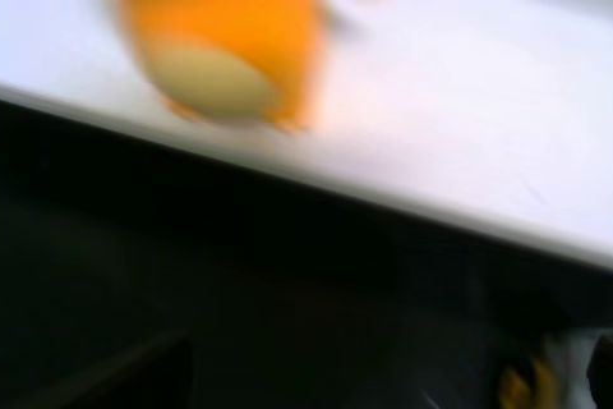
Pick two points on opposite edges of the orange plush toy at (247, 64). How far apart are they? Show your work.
Real size ≈ 5.5 cm
Edge pixels: (142, 64), (314, 64)
Size in the image = 314 - 142 = 172 px
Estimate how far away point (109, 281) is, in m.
0.23
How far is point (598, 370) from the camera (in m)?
0.10
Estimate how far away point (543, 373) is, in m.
0.23
